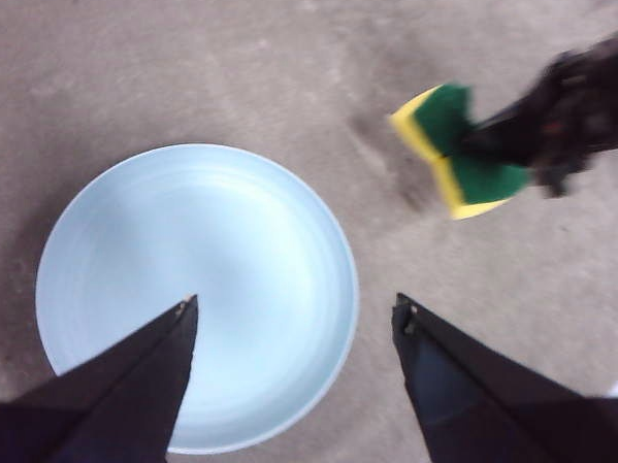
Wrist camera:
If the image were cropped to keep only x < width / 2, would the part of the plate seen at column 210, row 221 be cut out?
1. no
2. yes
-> 1
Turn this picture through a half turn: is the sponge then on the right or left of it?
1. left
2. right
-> 1
